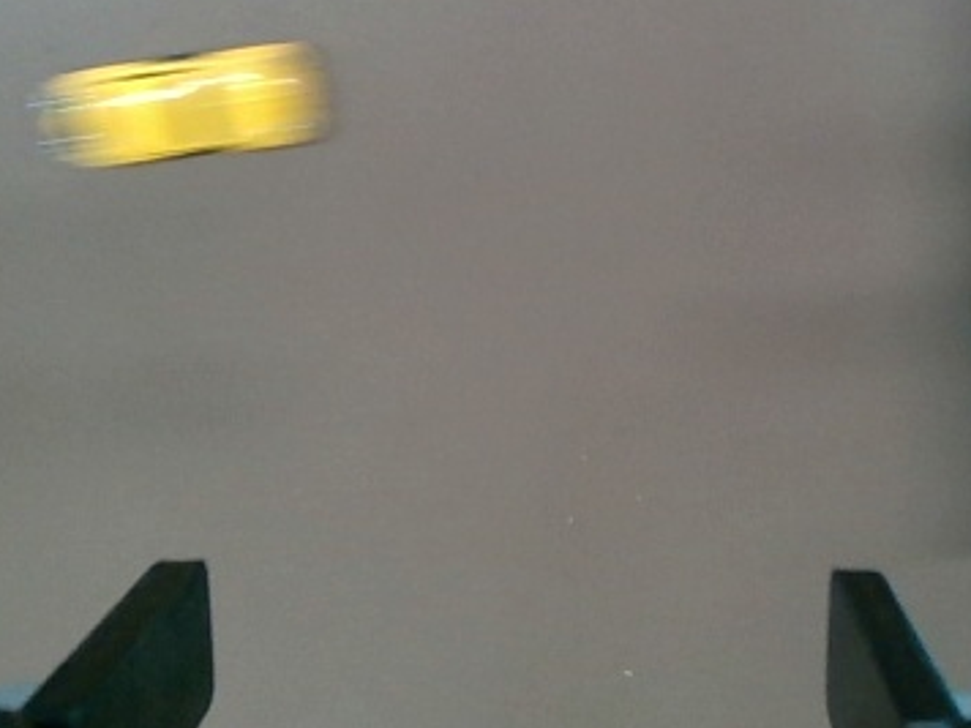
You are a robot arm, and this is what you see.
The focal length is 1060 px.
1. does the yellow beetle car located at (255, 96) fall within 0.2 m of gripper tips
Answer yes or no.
no
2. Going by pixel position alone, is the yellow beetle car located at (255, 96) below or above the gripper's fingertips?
above
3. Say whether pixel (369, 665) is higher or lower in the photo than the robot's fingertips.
lower
